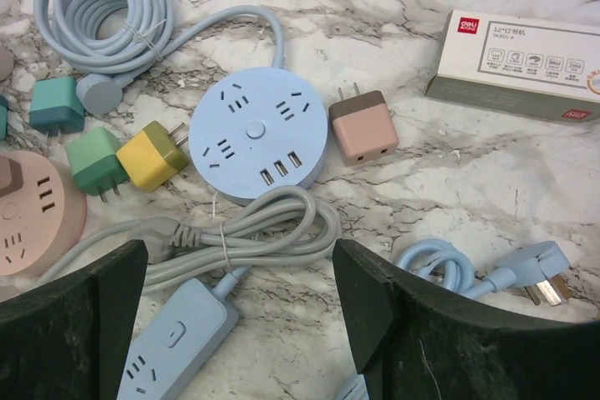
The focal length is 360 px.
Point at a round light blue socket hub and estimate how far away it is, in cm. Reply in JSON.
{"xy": [257, 132], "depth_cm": 27.3}
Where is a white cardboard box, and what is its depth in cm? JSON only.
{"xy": [522, 66], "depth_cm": 24.3}
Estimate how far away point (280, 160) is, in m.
0.27
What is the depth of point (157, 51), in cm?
31.8
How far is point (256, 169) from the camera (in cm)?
26.8
